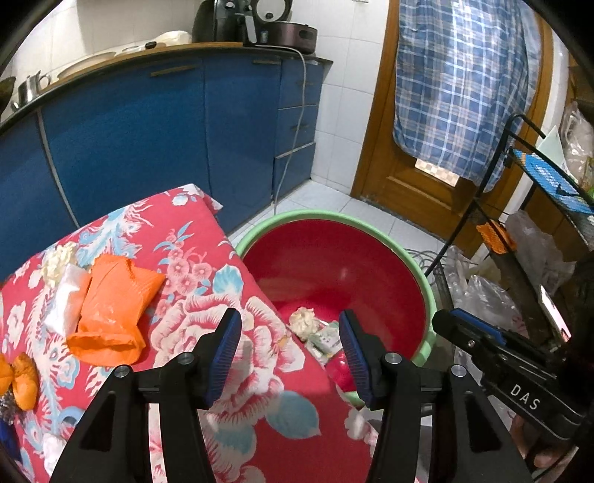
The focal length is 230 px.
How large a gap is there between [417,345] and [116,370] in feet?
0.84

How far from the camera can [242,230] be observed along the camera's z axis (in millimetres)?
1048

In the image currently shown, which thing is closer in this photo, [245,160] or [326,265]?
[326,265]

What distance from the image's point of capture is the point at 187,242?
0.23 meters

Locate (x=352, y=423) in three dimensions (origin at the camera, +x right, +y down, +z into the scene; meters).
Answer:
(0.042, 0.118, 0.125)

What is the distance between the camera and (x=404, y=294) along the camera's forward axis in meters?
0.28

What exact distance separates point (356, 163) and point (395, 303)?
43.49 inches

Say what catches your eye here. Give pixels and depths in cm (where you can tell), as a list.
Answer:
- crumpled tissue (58, 256)
- crumpled paper ball (303, 323): 43.4 cm
- green carton (327, 340): 40.6 cm
- white packet (65, 297)
- orange wrapper (111, 308): 14.3 cm
- red floral cloth (208, 282): 19.8 cm

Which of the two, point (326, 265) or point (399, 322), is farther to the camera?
point (326, 265)

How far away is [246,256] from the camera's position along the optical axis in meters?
0.27

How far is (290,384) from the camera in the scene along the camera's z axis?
14.5 centimetres

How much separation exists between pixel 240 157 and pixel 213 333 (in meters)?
0.84

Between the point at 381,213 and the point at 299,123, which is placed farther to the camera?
the point at 381,213

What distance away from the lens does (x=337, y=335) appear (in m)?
0.42

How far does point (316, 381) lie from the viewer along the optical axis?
148mm

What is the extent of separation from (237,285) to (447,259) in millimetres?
616

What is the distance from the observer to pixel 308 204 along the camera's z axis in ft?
4.11

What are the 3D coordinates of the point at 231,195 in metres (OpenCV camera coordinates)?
(-0.246, -0.237, 0.888)
